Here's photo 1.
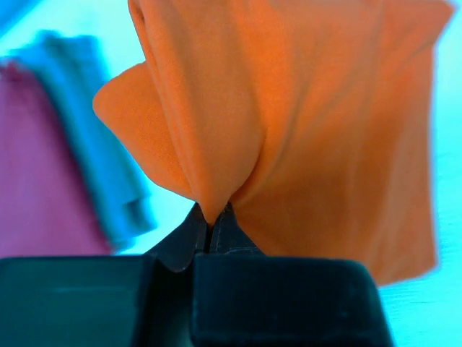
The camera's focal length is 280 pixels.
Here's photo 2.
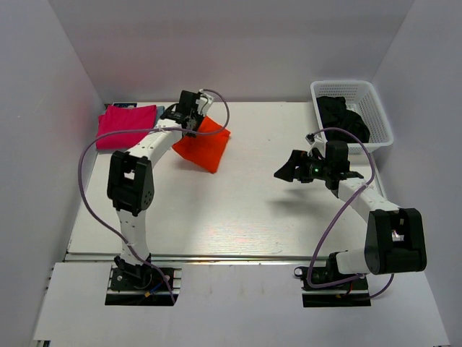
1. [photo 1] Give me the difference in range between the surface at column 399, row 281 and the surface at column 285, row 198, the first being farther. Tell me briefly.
41 mm.
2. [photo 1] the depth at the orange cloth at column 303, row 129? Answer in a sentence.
Its depth is about 165 mm.
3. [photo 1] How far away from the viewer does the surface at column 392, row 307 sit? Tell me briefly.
233 mm from the camera.
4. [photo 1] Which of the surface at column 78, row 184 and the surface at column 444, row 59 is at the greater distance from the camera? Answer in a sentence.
The surface at column 78, row 184 is more distant.
